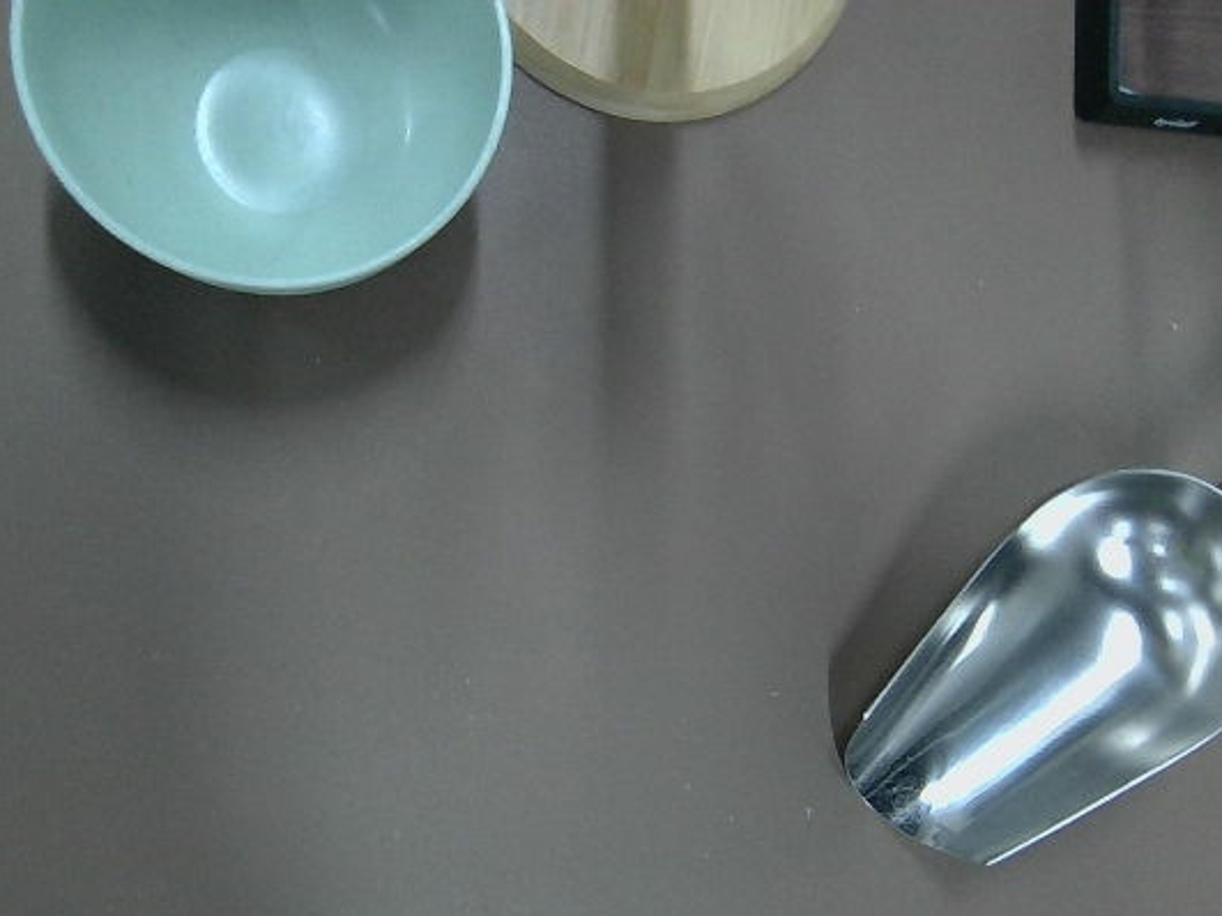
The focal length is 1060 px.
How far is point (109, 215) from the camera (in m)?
0.29
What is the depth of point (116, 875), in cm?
33.3
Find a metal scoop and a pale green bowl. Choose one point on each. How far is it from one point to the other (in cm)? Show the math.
Metal scoop: pixel (1082, 666), depth ≈ 36.2 cm
Pale green bowl: pixel (263, 143), depth ≈ 33.7 cm
Offset in the image plane ≈ 32.1 cm
Depth offset = 36.2 - 33.7 = 2.5 cm
Straight-line distance = √(offset in the image plane² + depth offset²) = √(32.1² + 2.5²) = 32.2 cm
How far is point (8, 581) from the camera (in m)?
0.33
